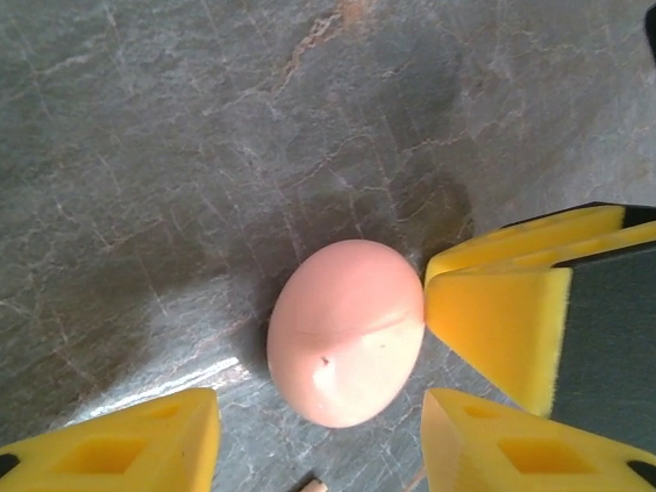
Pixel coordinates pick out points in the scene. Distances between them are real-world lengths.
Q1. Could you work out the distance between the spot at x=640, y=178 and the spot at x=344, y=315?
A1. 23.0 centimeters

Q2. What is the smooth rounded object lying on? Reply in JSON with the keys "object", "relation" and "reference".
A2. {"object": "smooth rounded object", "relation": "on", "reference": "grey stone-like surface"}

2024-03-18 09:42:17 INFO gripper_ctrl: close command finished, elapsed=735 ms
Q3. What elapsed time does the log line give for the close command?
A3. The log line gives an elapsed time of 735 ms.

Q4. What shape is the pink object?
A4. Rounded, like an egg

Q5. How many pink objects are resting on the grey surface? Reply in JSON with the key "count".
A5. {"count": 1}

